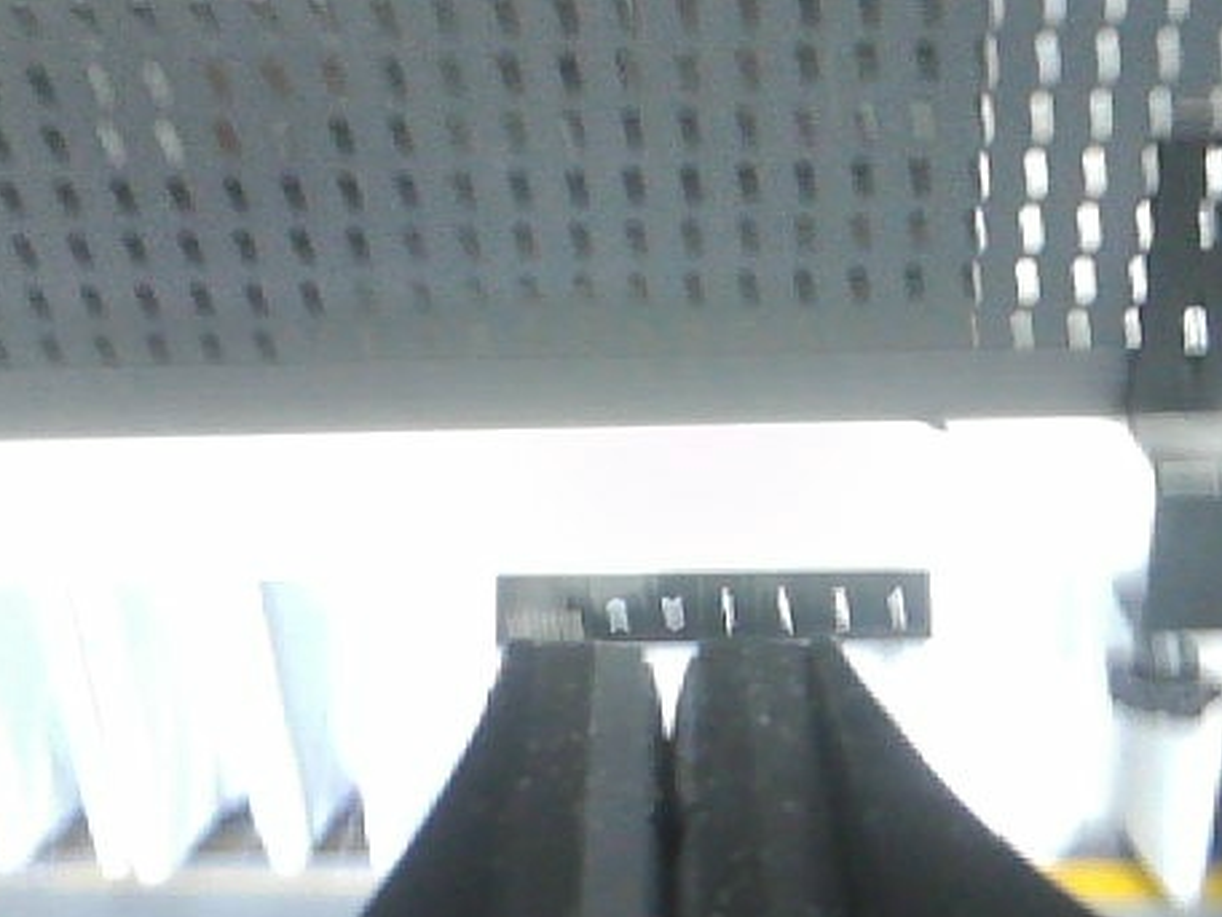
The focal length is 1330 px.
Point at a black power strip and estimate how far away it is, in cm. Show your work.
Location: (711, 604)
Opposite edges: (496, 610), (930, 604)
Size in the image = sqrt((930 - 496)^2 + (610 - 604)^2) = 434 px
Physical size: about 12.7 cm
Distance = focal length * physical size / size in the image = 1330 * 12.7 / 434 = 38.9 cm
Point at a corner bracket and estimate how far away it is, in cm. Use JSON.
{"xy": [1207, 400], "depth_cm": 39.1}
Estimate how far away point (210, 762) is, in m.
1.392
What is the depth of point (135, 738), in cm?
130.1
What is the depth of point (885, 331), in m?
0.391
